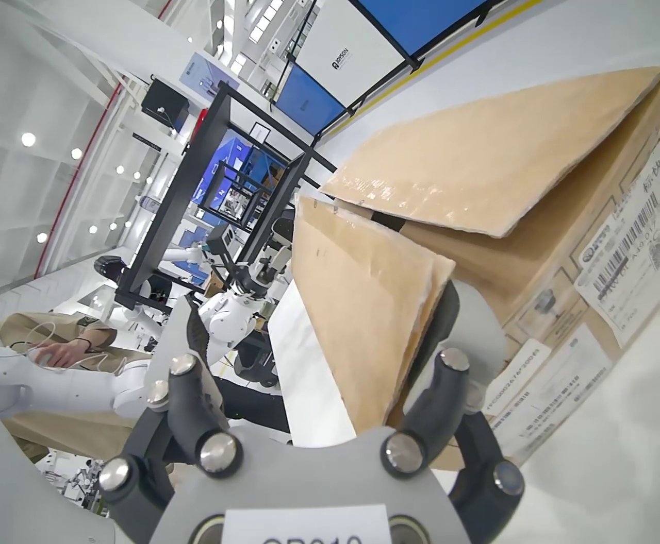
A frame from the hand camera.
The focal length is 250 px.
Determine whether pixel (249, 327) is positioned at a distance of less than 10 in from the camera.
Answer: no
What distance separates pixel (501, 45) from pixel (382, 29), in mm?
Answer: about 1240 mm
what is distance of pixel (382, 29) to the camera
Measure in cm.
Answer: about 214.3 cm
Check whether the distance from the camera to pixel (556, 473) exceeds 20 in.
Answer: no
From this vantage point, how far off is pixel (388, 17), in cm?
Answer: about 203.0 cm
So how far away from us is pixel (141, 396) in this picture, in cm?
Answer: about 55.8 cm
